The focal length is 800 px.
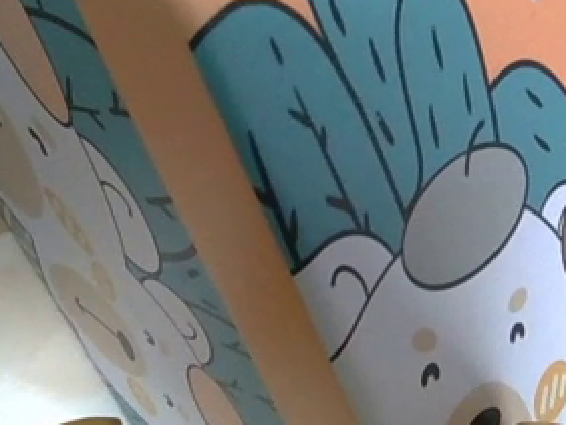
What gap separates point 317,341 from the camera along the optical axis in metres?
0.072

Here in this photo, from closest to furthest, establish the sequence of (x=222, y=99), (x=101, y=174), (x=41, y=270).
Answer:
(x=222, y=99), (x=101, y=174), (x=41, y=270)

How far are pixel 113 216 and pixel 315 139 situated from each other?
0.101 feet

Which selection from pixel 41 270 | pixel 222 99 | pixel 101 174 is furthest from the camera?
pixel 41 270

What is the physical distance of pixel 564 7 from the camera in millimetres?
94

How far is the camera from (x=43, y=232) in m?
0.113

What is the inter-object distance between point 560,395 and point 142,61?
0.230ft

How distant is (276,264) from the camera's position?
69mm

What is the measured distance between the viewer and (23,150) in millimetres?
98

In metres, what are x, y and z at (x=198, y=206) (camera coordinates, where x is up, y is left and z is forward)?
(0.001, 0.008, 0.072)

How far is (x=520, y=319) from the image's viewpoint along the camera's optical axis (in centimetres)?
9.3

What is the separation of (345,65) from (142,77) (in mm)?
18

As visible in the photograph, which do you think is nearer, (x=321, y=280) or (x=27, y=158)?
(x=321, y=280)

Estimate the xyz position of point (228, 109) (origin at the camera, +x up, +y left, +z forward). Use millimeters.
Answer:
(8, 4, 62)

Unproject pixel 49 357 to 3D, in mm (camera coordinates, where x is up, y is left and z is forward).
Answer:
(-24, 38, 133)

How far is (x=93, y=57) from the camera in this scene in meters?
0.070

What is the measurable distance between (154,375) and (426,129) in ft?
0.191

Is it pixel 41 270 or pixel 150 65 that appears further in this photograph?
pixel 41 270

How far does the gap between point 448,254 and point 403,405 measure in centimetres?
1.6

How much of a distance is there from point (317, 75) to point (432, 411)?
3.8cm

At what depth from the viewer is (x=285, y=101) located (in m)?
0.065

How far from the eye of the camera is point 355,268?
0.237 feet

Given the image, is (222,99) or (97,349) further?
(97,349)
